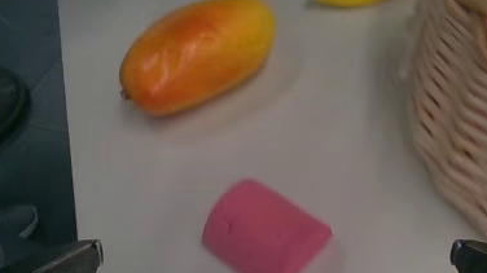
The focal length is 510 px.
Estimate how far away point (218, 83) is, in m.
0.309
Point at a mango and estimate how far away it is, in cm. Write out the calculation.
Pixel: (207, 45)
Endpoints: (122, 86), (274, 17)
Size in pixels = √((274 − 122)² + (86 − 17)²) = 167 px
Actual size ≈ 10.4 cm
Distance from the camera = focal length × actual size ÷ size in pixels = 510 × 10.4 ÷ 167 = 31.8 cm
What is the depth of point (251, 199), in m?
0.264
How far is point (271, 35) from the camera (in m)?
0.322
